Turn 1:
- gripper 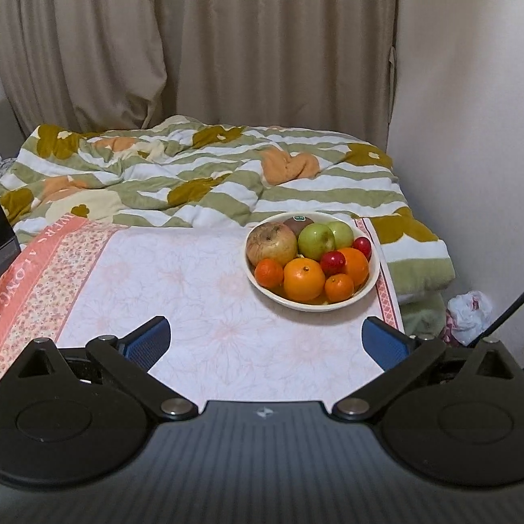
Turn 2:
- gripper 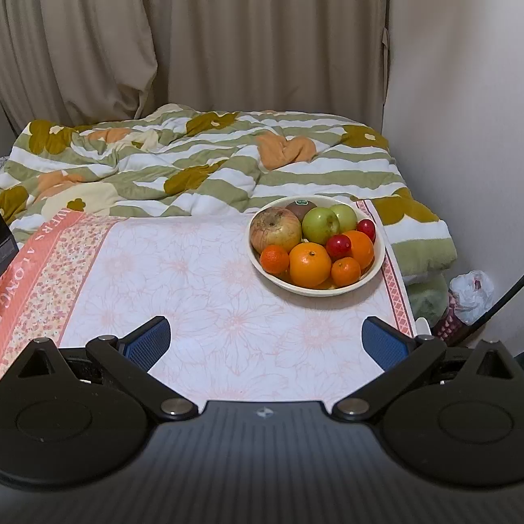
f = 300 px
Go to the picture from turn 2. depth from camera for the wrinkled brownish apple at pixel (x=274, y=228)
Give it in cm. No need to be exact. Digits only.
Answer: 39
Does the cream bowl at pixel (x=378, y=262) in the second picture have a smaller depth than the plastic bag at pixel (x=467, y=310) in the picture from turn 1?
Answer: yes
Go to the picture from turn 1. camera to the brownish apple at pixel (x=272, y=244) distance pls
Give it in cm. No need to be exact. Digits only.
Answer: 40
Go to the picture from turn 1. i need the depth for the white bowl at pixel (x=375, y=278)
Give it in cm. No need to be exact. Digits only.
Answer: 39
